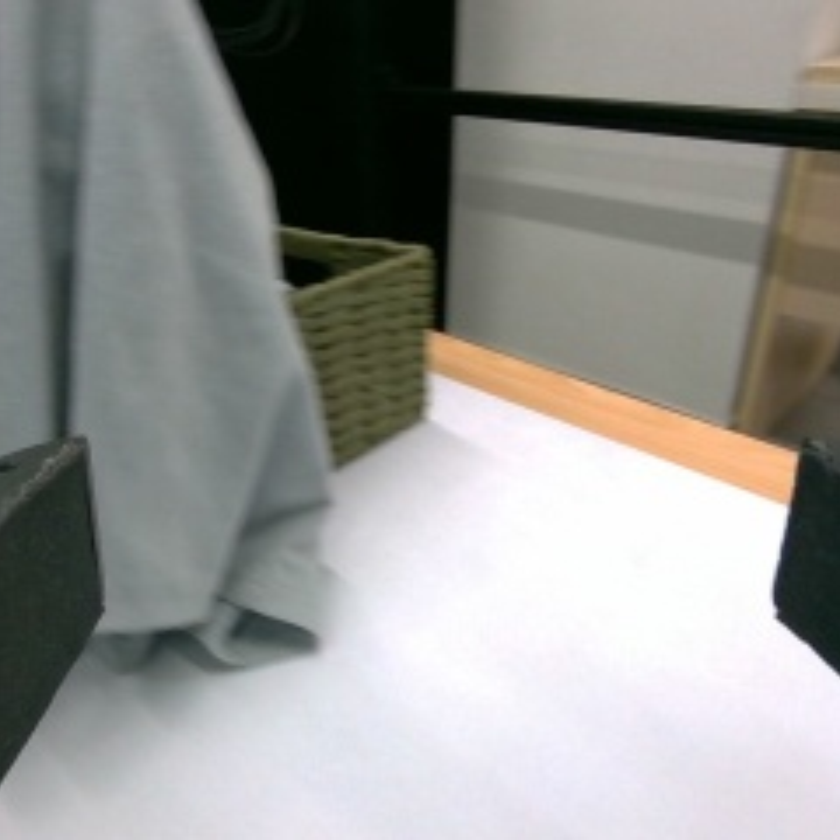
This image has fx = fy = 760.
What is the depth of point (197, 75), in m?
0.288
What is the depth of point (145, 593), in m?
0.294
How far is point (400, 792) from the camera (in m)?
0.276
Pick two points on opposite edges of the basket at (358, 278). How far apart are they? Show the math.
Physical size ≈ 13.1 cm
Opposite edges: (354, 238), (388, 434)
Size in pixels = √((388 − 354)² + (434 − 238)²) = 199 px
